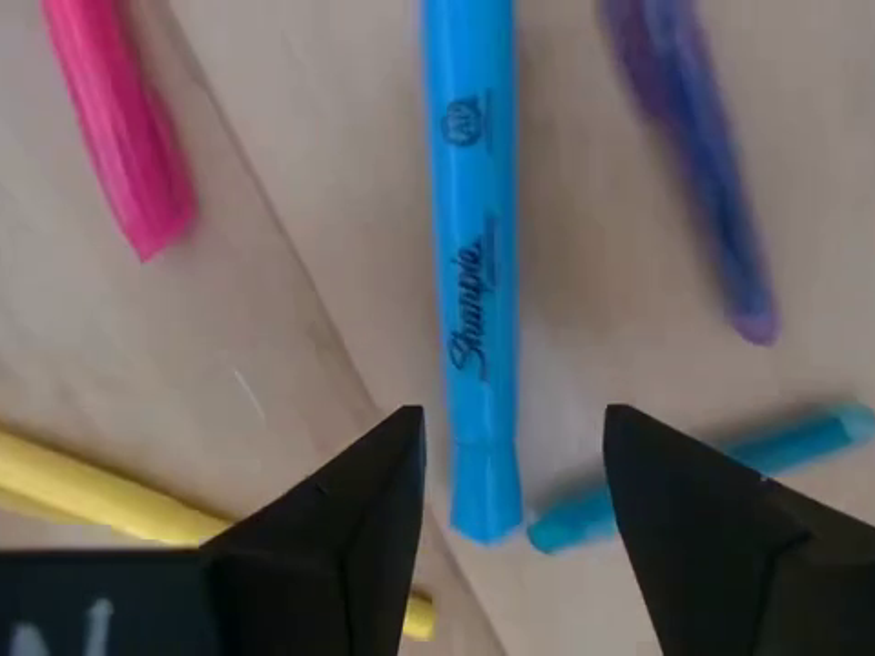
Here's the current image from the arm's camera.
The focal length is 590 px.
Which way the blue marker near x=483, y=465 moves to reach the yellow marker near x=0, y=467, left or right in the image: left.
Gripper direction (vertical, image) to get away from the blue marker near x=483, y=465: up.
